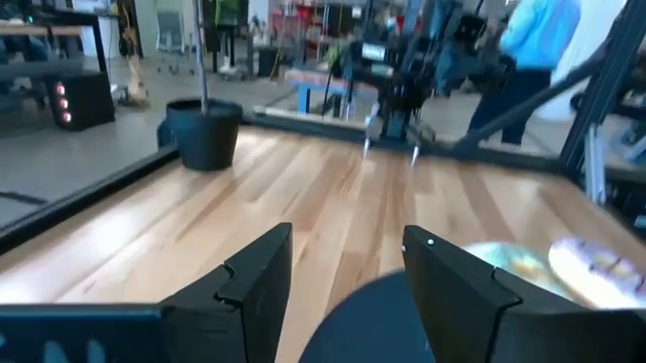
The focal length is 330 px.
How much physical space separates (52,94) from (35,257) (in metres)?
3.649

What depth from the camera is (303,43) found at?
4.153 m

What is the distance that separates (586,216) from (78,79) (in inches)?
154.15

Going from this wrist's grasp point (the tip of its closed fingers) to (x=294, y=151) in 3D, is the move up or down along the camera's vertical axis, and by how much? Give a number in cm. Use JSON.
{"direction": "up", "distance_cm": 8.7}

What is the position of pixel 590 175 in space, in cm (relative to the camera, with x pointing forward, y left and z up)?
(60.1, -49.3, 1.7)

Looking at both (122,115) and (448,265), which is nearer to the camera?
(448,265)

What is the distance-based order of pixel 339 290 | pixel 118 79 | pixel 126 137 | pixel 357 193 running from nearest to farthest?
1. pixel 339 290
2. pixel 357 193
3. pixel 126 137
4. pixel 118 79

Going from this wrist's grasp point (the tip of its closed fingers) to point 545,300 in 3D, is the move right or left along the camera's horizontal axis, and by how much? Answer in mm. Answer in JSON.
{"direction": "right", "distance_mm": 31}

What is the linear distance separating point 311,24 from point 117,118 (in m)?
2.512

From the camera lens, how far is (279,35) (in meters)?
4.141

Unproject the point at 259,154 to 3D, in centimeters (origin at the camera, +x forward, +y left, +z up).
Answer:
(63.6, 12.8, 5.9)

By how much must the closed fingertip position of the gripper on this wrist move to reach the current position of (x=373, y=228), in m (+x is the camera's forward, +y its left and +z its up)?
(0.324, -0.054, -0.039)

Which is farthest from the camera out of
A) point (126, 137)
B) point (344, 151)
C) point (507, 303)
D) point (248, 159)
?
point (126, 137)

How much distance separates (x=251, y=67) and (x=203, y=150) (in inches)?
167.39

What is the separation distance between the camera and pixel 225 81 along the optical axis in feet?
15.117

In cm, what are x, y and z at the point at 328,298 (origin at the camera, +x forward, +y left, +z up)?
(31.4, -0.3, -11.0)

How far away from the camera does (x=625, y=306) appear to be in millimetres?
268

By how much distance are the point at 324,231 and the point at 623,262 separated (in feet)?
0.995

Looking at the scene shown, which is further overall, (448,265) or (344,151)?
(344,151)

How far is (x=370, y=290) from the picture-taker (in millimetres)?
326

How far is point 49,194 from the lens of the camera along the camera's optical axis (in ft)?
6.770

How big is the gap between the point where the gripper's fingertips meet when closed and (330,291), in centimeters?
23.0

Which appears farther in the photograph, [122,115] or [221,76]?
[221,76]

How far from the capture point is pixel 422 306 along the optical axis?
0.303 ft

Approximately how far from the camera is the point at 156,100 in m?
4.360

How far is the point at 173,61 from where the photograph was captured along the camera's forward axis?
15.395 ft

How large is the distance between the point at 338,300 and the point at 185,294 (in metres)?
0.271
